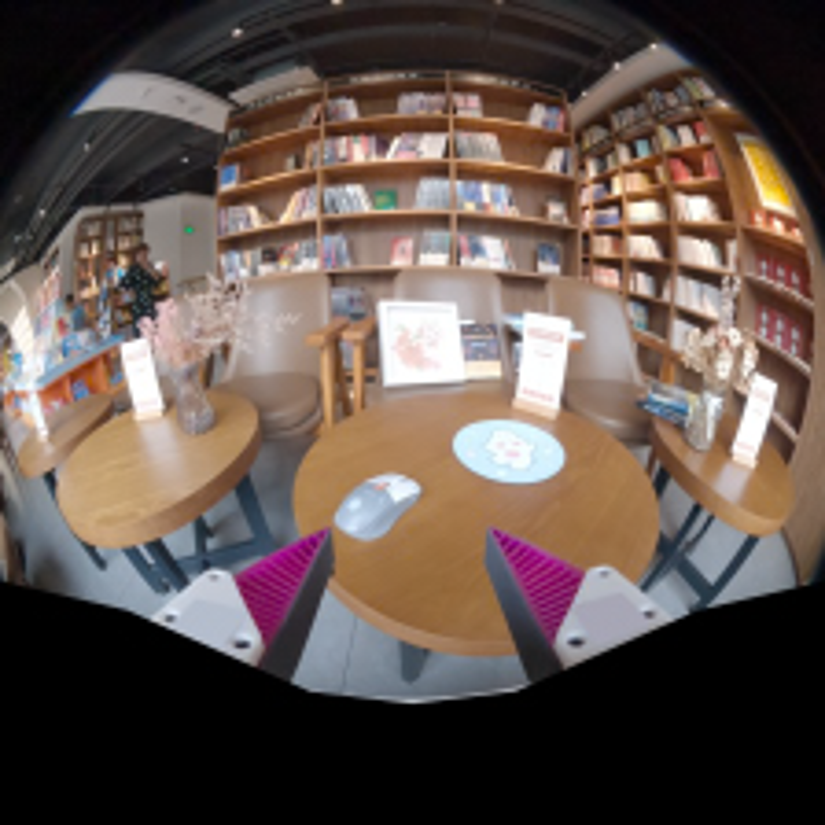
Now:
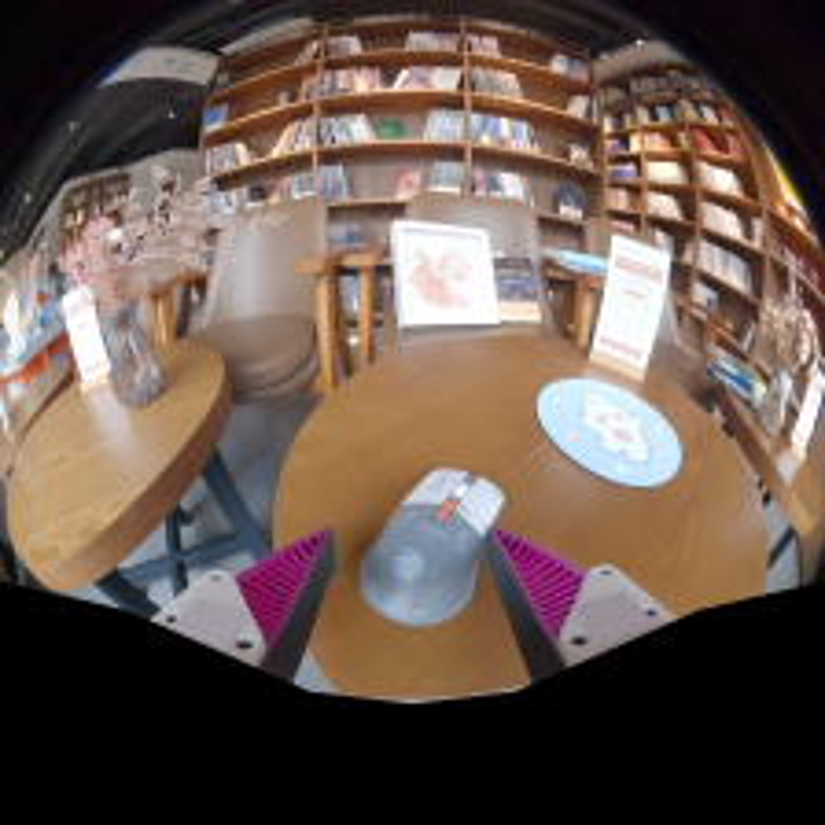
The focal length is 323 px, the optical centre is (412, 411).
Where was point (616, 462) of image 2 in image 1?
[499, 469]
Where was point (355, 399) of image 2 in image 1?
[342, 434]
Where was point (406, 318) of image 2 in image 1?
[390, 379]
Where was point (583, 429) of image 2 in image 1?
[483, 450]
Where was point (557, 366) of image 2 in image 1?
[483, 411]
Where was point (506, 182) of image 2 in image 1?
[488, 245]
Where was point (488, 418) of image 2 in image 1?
[419, 445]
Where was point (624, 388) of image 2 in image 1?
[532, 425]
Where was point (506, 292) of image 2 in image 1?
[472, 354]
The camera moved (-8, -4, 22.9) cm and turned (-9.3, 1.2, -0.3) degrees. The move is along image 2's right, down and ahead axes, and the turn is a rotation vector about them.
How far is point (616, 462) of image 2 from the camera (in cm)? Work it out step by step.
Same point in image 1: (499, 469)
Lens distortion: too large to triangulate
Estimated depth: about 27.7 cm
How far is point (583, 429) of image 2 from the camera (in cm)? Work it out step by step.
Same point in image 1: (483, 450)
Lens distortion: too large to triangulate
Estimated depth: about 32.1 cm
